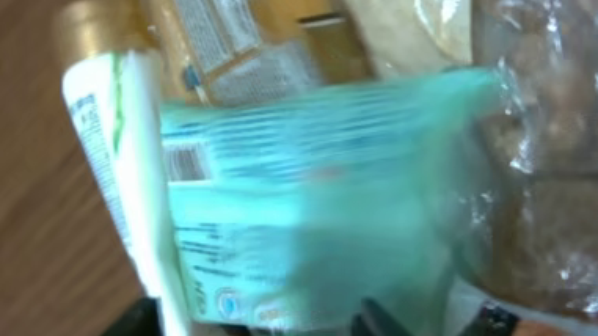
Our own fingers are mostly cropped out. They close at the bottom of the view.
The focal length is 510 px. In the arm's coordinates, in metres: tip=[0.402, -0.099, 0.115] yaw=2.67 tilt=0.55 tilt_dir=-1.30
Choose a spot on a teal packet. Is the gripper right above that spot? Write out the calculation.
Teal packet: pixel (331, 179)
Where the gripper would land: (337, 249)
Offset right in the picture ≈ -0.002 m
Offset up in the picture ≈ 0.021 m
Picture right, in the arm's axes = (cos(yaw), sin(yaw)) = (cos(2.67), sin(2.67)) = (-0.891, 0.454)
Picture up, in the arm's axes = (-sin(yaw), cos(yaw)) = (-0.454, -0.891)
Move = offset right × picture right + offset up × picture up = -0.002 × (-0.891, 0.454) + 0.021 × (-0.454, -0.891) = (-0.008, -0.020) m
New position = tip + move = (0.402, -0.099) + (-0.008, -0.020) = (0.394, -0.119) m
Distance to move = √((-0.008)² + (-0.020)²) = 0.022 m
Lined up (within 0.02 m)? 0.022 ≥ 0.02, so no
